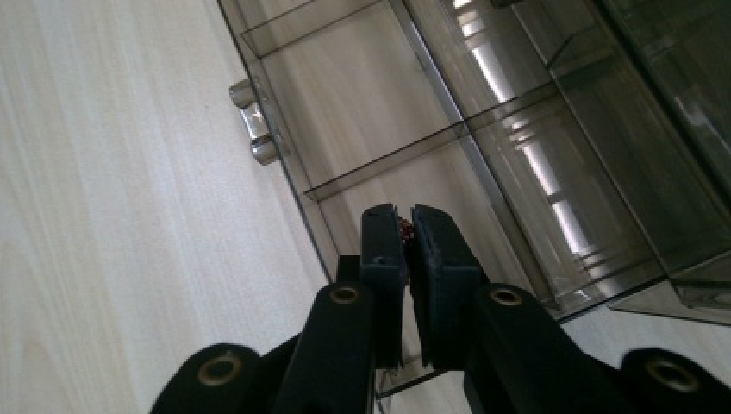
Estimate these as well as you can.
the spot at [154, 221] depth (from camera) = 161 mm
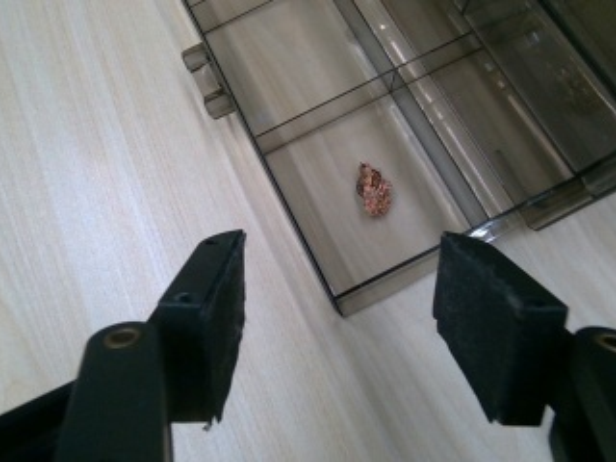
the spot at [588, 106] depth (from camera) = 187 mm
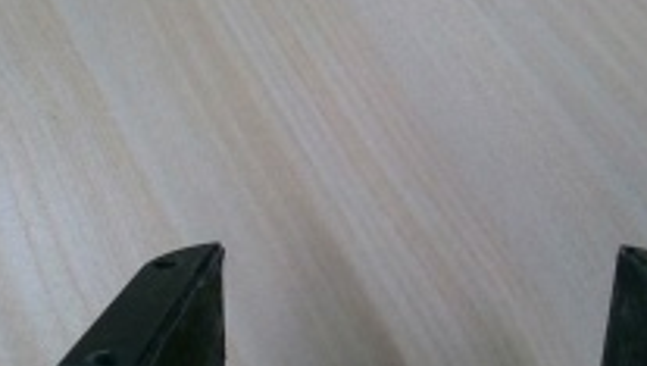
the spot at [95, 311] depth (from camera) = 140 mm
